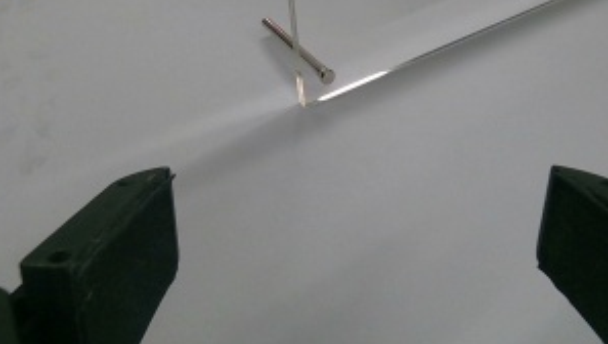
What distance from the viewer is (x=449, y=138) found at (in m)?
0.21

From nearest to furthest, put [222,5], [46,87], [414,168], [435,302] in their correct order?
[435,302], [414,168], [46,87], [222,5]

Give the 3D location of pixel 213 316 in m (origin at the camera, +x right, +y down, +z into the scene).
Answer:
(-0.033, 0.052, 0.163)

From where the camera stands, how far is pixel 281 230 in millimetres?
184

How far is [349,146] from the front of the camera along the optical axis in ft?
0.70

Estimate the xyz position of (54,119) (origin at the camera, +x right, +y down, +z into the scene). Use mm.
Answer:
(-130, -27, 231)

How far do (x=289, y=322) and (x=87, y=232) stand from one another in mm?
104

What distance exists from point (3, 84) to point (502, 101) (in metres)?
0.28

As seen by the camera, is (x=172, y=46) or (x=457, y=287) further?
(x=172, y=46)

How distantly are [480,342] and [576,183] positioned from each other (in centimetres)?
9.1

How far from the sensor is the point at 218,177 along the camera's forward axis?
0.20 meters

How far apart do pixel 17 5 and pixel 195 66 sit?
155 millimetres

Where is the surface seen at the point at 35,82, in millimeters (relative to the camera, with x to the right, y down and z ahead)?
(-152, -50, 251)

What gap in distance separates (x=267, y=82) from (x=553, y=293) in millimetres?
168

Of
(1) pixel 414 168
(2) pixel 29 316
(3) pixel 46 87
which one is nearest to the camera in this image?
(2) pixel 29 316

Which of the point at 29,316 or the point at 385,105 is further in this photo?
the point at 385,105

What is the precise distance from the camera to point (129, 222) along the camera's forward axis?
77 millimetres

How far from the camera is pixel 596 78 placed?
0.777ft

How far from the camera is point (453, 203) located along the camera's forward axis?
18.9 centimetres

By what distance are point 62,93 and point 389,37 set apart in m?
0.19

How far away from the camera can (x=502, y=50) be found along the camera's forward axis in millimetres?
255

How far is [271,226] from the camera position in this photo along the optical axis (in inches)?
7.32
